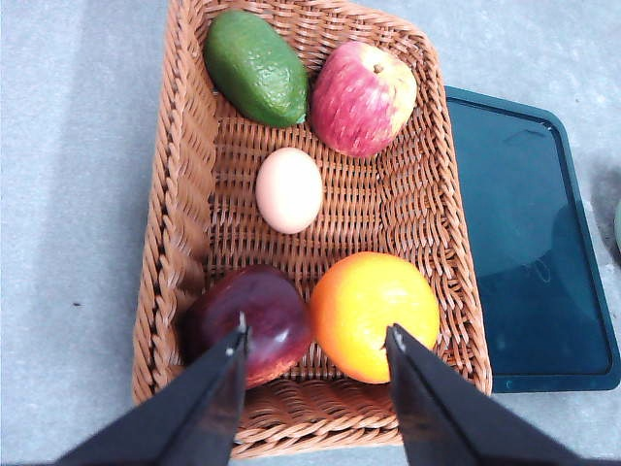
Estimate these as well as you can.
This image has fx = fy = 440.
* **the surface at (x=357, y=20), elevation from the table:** 5.9 centimeters
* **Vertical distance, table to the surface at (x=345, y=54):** 7.6 centimeters
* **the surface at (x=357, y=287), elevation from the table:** 6.7 centimeters
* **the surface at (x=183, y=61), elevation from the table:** 6.5 centimeters
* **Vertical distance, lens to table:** 28.9 centimeters
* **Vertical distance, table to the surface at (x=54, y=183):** 0.0 centimeters
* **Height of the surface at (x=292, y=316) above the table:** 6.9 centimeters
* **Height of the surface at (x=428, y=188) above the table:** 5.0 centimeters
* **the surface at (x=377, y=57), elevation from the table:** 7.5 centimeters
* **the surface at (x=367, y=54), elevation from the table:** 7.7 centimeters
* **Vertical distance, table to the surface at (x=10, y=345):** 0.0 centimeters
